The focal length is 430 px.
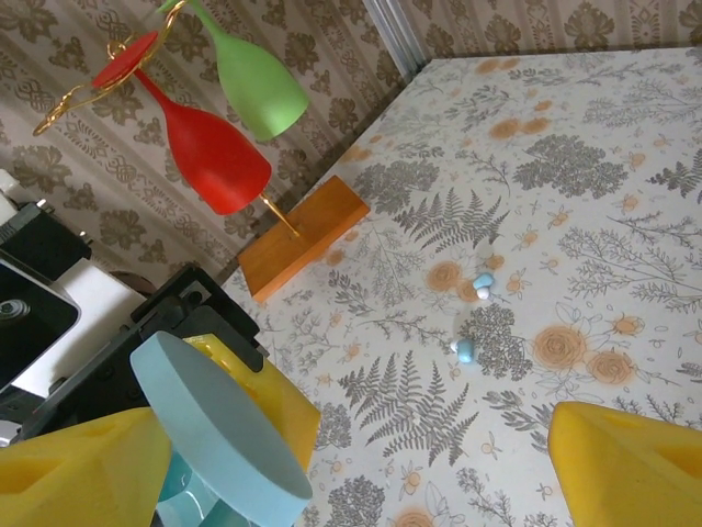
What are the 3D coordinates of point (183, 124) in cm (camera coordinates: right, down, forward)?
(-16.6, -13.5, 41.6)

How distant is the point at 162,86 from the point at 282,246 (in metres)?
0.305

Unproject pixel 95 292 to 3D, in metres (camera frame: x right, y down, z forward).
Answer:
(-0.096, 0.011, 0.158)

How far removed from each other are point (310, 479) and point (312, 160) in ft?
1.920

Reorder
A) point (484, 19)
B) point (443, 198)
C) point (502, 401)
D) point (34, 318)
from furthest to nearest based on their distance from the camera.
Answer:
point (484, 19), point (443, 198), point (502, 401), point (34, 318)

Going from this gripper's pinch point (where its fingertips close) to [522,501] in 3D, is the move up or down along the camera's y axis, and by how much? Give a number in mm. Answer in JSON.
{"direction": "down", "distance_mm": 138}

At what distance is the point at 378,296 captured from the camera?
51.0 cm

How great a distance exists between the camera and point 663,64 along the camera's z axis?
0.491 metres

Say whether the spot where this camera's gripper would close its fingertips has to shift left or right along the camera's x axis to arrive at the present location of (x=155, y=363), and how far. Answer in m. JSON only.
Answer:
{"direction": "left", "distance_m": 0.046}

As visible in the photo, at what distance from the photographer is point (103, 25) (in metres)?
0.583

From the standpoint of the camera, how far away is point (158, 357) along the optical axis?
97mm

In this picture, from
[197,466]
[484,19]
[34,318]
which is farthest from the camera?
[484,19]

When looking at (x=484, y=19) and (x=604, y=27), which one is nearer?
(x=604, y=27)

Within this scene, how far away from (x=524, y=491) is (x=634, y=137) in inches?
14.68

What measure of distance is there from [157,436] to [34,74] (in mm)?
670

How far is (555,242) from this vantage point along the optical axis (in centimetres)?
42.5

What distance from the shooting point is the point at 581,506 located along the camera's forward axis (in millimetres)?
83

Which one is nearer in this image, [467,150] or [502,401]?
[502,401]

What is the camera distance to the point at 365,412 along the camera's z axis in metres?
0.424

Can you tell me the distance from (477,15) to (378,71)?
0.220 meters

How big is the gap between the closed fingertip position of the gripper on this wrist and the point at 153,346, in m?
0.052

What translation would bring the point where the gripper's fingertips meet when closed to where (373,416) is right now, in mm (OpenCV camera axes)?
(18, 114, 323)

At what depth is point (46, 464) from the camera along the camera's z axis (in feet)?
0.232

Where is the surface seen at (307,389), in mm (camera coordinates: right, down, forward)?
(-52, 142, 483)

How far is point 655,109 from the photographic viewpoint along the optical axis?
0.458 meters

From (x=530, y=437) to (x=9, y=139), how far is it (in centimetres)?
71.1

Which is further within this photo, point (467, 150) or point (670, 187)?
point (467, 150)
